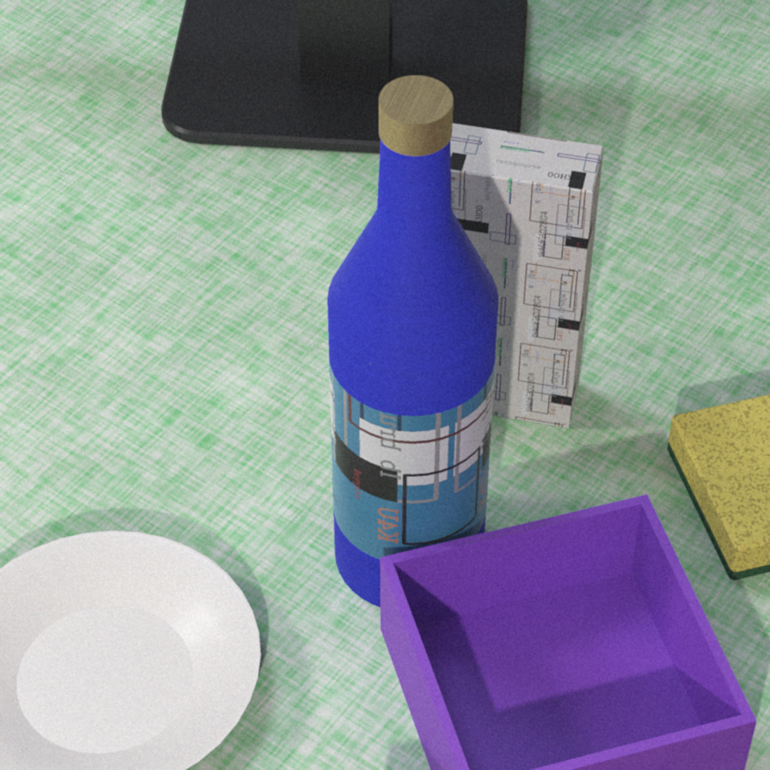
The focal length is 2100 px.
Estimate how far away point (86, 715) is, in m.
0.998
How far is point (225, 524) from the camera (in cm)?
107.9
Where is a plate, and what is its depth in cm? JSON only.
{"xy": [120, 654], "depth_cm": 102.1}
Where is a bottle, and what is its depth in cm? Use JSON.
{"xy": [410, 353], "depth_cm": 90.2}
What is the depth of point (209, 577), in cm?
103.4
